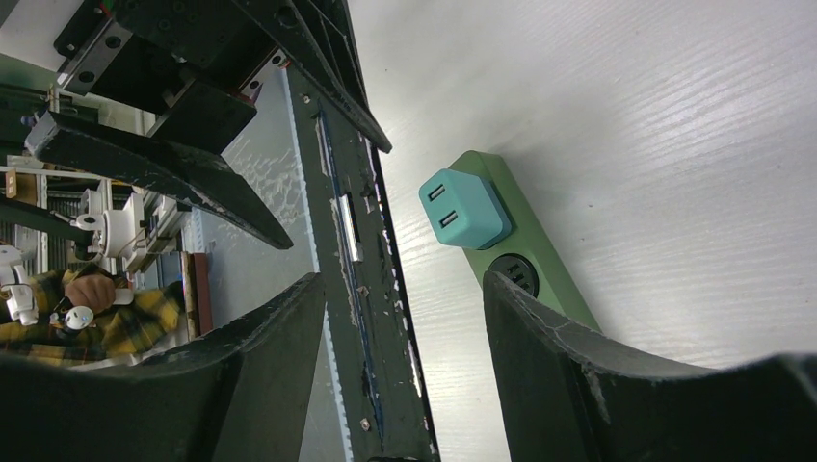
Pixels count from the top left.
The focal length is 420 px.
1. If this photo were mirrored horizontally, on which side of the gripper would the green power strip appear, left or right?
left
2. If the gripper's lateral error is its position minus the green power strip's, with leftward positive in the camera view, is that error positive or negative?
positive
